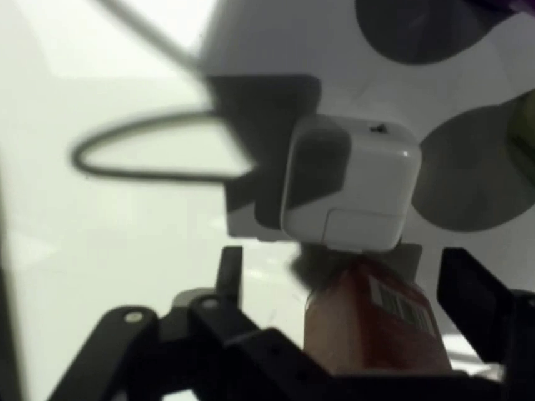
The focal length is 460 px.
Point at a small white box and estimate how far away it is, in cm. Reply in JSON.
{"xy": [350, 178], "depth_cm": 15.8}
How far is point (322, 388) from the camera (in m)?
0.083
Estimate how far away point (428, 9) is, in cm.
15.8
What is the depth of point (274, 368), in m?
0.088
